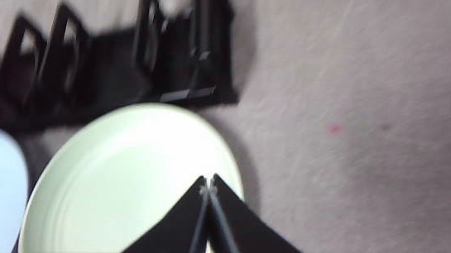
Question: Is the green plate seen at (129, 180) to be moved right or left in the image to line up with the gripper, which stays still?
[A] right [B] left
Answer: A

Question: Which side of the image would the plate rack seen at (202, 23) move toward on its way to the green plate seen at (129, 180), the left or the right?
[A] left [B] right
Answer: A

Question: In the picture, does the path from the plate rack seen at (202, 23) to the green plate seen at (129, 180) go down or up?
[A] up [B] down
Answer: B

